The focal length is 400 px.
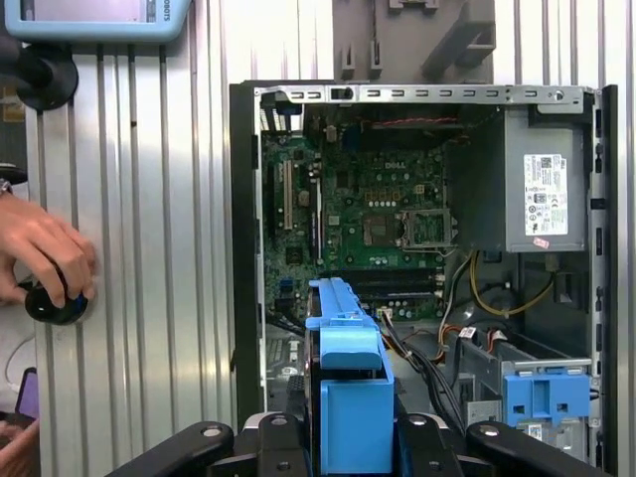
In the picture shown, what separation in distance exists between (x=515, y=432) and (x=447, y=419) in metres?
0.344

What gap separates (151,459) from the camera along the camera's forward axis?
9.4 centimetres

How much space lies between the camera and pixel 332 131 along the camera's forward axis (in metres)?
0.478

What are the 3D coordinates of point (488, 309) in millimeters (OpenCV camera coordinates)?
(212, 82, 482)

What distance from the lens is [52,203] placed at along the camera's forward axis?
1.671 feet

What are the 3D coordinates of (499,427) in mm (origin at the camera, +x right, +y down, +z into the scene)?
(52, 52, 110)

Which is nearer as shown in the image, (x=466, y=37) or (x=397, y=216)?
(x=466, y=37)

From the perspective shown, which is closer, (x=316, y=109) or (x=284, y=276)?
(x=316, y=109)

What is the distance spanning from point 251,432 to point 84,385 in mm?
517

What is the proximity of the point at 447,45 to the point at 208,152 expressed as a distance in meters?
0.318

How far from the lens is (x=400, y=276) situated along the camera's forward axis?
0.507m

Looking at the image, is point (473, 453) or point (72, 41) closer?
point (473, 453)

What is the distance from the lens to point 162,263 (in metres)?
0.518

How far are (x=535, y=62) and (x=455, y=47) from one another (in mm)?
172

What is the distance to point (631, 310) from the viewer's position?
0.550m

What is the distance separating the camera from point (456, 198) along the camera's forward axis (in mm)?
490

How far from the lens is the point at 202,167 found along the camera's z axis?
1.702ft
